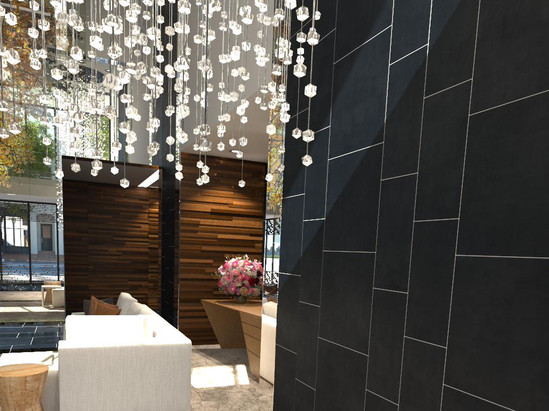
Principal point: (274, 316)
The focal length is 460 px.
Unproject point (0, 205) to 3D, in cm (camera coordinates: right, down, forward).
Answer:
(-408, -166, 689)

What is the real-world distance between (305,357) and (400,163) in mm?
1436

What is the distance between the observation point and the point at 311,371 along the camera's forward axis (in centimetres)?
310

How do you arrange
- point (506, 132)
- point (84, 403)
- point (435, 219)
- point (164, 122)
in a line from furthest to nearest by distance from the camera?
point (164, 122), point (84, 403), point (435, 219), point (506, 132)

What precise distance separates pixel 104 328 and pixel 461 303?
9.54 feet

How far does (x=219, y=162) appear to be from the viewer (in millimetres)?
6728

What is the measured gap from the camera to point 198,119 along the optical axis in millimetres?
5592

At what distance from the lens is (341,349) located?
2.75 metres

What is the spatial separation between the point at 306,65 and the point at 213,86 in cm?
226

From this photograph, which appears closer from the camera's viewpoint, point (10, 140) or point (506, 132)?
point (506, 132)

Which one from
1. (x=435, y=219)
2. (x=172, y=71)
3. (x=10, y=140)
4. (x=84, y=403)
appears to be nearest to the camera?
(x=435, y=219)

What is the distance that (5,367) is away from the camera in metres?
3.45

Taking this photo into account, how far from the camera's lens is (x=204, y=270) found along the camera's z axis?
22.6 ft

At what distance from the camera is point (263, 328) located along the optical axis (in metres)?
3.85

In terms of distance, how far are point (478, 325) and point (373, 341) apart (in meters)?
0.69

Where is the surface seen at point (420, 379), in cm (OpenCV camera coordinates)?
(67, 29, 214)

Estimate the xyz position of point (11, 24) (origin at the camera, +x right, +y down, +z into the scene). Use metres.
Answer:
(-0.84, -0.93, 1.47)

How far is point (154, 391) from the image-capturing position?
12.6 feet

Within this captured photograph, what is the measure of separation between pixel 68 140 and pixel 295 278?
5.64m

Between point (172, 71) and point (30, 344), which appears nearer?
point (172, 71)

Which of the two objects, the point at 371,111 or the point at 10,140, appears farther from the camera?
the point at 10,140

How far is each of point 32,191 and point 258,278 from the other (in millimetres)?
3770

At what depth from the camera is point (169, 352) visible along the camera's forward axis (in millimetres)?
3851
